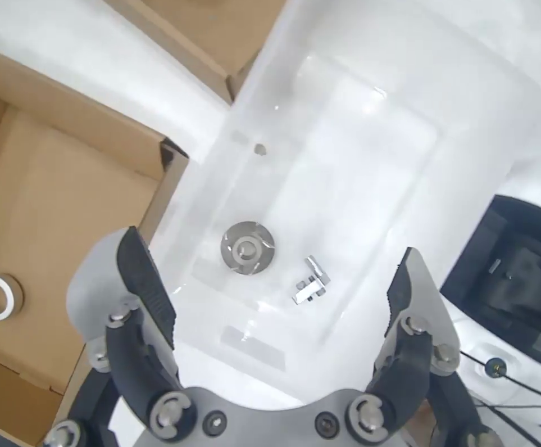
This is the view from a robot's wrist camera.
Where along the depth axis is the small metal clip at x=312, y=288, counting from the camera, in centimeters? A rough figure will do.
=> 28 centimeters
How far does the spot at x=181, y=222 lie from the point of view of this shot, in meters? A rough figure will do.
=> 0.28 meters
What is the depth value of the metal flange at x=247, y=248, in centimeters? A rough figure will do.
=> 28 centimeters
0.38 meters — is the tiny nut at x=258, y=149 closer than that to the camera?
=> yes
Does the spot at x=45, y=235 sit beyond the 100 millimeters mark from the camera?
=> yes
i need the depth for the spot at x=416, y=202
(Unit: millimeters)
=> 290 millimeters
